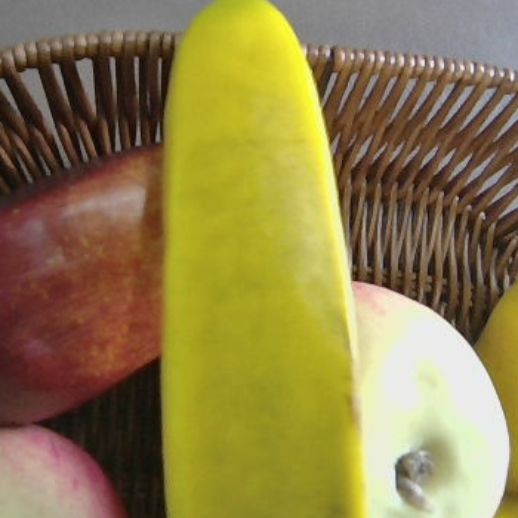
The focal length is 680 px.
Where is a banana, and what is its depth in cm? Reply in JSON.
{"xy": [262, 455], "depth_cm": 10.7}
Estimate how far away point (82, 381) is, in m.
0.164
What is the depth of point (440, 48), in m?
0.247
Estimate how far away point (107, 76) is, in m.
0.186
